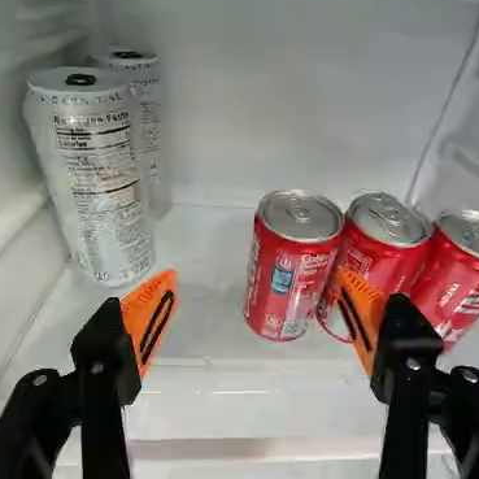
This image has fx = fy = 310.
(1) Assuming x increases rightward, does the fridge at x=442, y=53 have a smaller x-coordinate than the image's centre pixel?
Solution: no
(2) Which way, right or left, is the correct direction to pan the camera to centre the fridge at x=442, y=53?
Solution: right
(3) If I tell you to grab whichever is farther left in the image, which do you take, the red soda can at x=297, y=222 or the silver can at x=81, y=110?
Solution: the silver can
(4) A person stands opposite the camera, facing it. Is 'reach right from the red soda can at x=297, y=222' the right advice for getting the silver can at x=81, y=110?
Solution: yes
